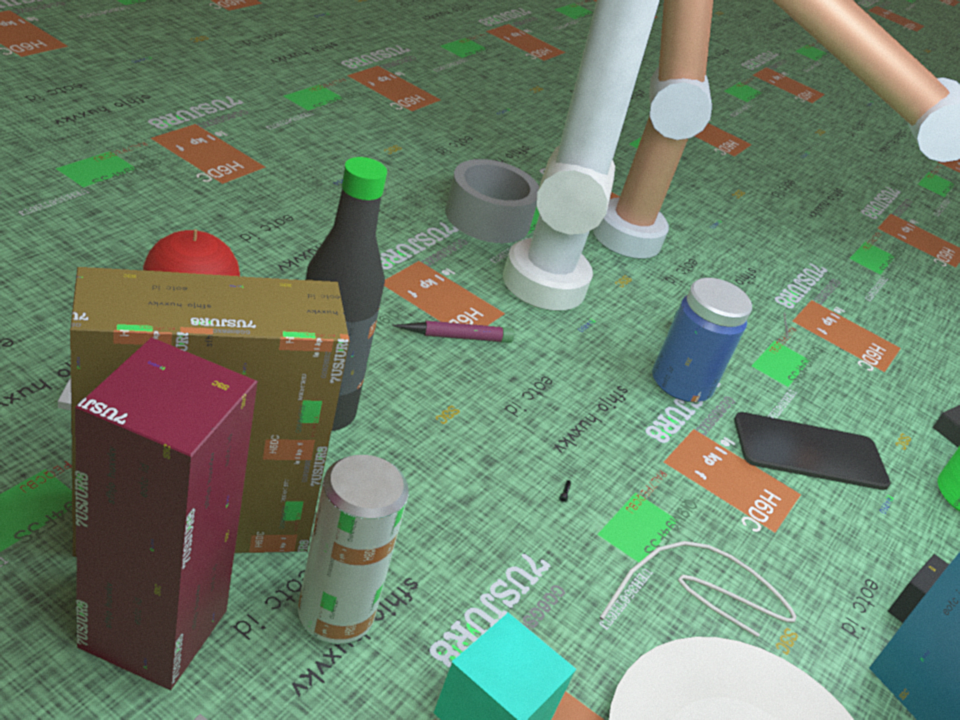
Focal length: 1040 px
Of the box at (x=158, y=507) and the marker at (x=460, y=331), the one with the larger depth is the marker.
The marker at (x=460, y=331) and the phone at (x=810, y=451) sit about 34.7 centimetres from each other.
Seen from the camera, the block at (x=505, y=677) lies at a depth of 64.5 centimetres.
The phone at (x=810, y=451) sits 97.6 centimetres from the camera.
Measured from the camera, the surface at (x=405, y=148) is 126.9 centimetres away.
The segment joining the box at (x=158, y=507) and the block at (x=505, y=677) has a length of 23.9 centimetres.
